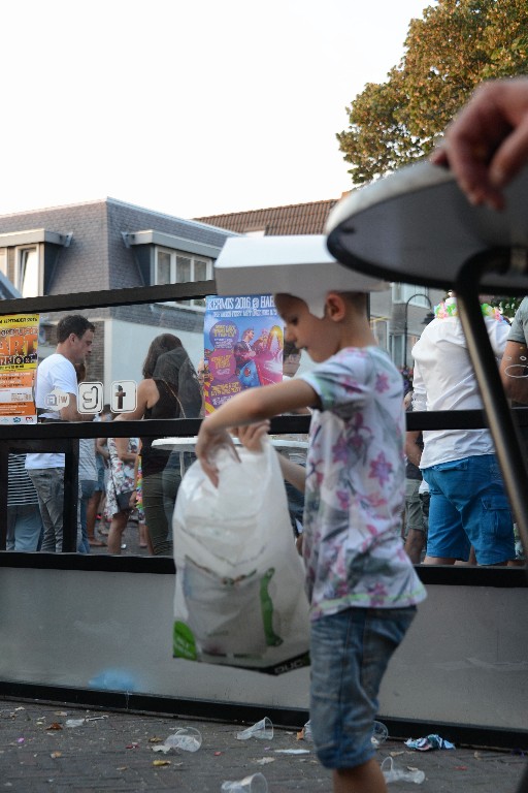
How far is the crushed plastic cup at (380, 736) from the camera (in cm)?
441.4
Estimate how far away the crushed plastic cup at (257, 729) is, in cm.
459.8
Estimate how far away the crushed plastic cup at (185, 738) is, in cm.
445.7
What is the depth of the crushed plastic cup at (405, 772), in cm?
396.5
